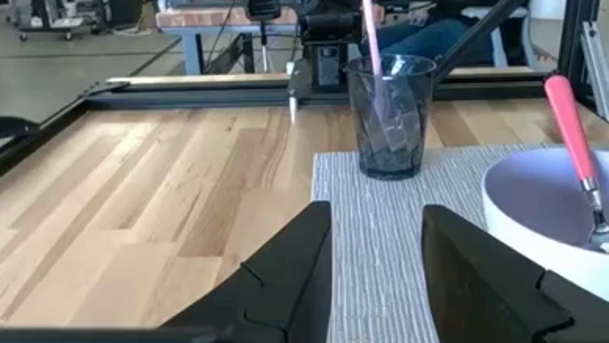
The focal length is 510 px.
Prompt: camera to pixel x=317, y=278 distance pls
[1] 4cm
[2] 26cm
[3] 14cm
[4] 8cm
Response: 4

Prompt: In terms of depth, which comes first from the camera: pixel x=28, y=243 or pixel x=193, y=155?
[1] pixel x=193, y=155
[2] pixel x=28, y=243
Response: 2

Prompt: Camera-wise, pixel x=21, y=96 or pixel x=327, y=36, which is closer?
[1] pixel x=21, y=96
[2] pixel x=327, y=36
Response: 2

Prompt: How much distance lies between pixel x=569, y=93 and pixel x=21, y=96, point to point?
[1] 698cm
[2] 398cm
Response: 2

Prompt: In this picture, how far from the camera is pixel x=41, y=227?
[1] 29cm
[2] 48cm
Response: 2

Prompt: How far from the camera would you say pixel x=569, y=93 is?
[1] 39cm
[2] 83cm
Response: 1

